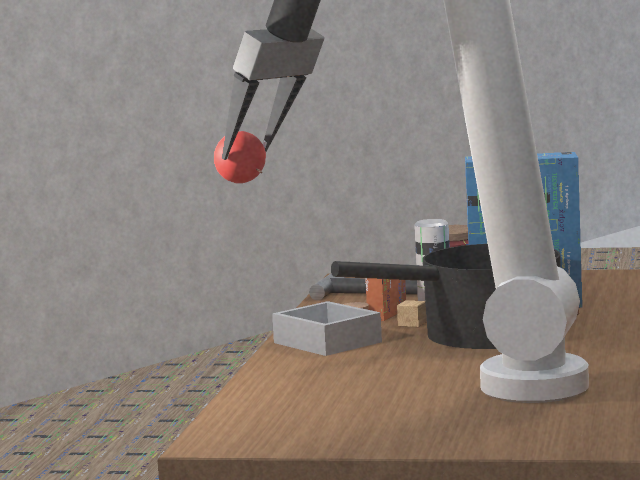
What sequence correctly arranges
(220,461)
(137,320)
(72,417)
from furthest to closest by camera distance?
(137,320)
(72,417)
(220,461)

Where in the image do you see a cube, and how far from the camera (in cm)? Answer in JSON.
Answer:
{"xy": [411, 313], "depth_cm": 280.2}

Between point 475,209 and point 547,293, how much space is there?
0.534m

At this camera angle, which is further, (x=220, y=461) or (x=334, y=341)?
(x=334, y=341)

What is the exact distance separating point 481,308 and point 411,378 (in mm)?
188

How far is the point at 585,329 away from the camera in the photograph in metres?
2.733

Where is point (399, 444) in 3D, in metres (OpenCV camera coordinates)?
(0.094, 0.242, 2.211)

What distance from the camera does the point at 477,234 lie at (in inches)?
112.68

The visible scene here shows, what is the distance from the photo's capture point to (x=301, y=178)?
6294 mm

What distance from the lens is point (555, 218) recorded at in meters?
2.851

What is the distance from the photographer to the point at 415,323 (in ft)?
9.194

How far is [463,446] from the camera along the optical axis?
2.189 meters

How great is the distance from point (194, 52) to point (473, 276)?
3.379 m

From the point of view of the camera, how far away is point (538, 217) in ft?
7.731

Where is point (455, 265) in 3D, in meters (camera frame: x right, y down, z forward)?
(0.203, 0.038, 2.808)

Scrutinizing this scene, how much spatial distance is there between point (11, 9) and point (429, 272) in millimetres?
2984

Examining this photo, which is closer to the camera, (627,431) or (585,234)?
(627,431)

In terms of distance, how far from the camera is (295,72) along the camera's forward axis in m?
2.428
